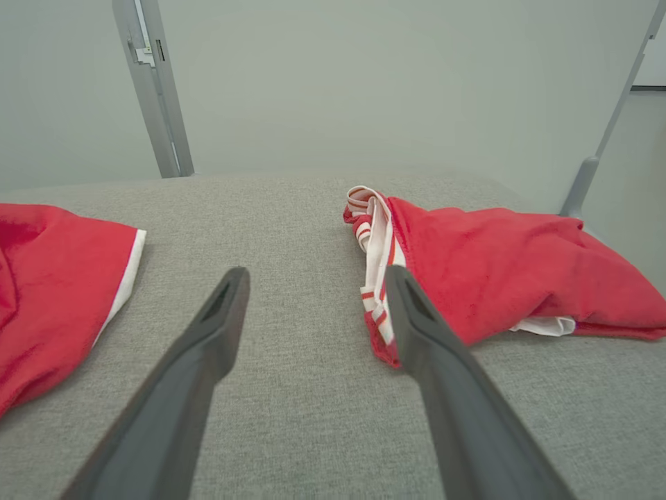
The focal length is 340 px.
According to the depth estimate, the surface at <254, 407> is 0.18 metres from the camera.
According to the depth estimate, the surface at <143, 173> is 0.71 metres from the camera.
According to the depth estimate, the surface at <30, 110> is 0.60 metres from the camera.
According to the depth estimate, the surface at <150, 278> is 0.25 metres from the camera.
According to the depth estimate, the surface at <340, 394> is 0.19 metres from the camera.
